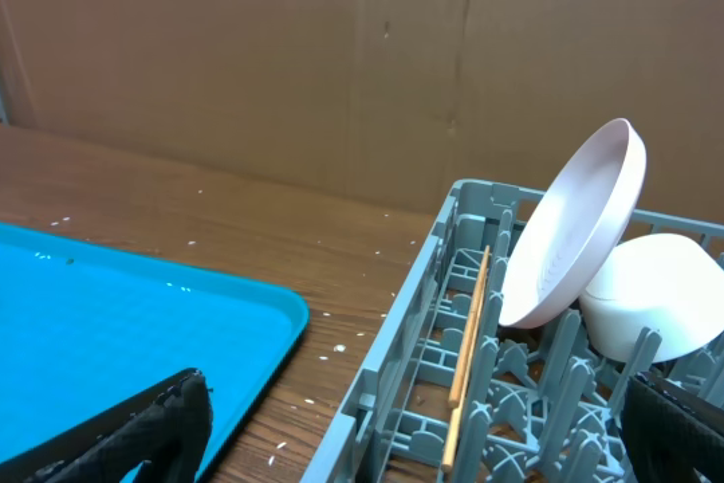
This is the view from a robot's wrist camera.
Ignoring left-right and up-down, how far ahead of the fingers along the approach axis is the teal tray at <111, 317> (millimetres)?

238 mm

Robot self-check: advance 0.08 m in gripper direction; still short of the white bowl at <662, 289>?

yes

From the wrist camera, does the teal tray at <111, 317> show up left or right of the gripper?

left

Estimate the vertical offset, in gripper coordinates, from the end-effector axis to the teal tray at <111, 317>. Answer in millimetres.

145 mm down

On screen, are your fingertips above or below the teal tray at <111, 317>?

below

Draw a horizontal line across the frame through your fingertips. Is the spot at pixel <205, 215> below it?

no

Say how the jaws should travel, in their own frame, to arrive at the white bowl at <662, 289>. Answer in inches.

6.9 in right, 3.5 in down, 7.7 in forward

